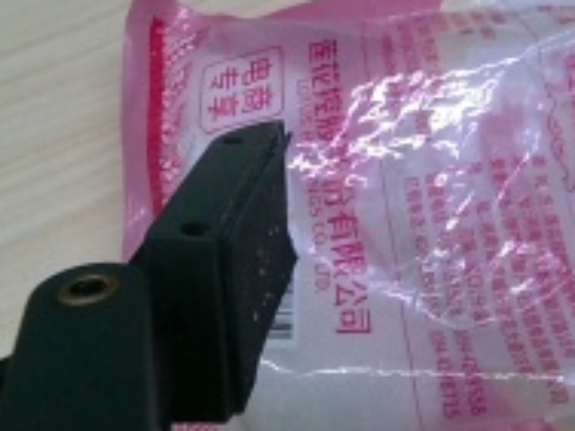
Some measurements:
quick check: the surface at 438,395 or the bag located at 438,114 closer to cam?
A) the surface at 438,395 B) the bag located at 438,114
Answer: A
quick check: the surface at 429,353 or the surface at 191,68 closer to cam?
A) the surface at 191,68 B) the surface at 429,353
Answer: B
quick check: the surface at 362,288 or the surface at 212,87 closer to cam?
A) the surface at 212,87 B) the surface at 362,288
Answer: B
What's the depth of the surface at 420,19 in this frame?
A) 94 millimeters B) 177 millimeters
Answer: B
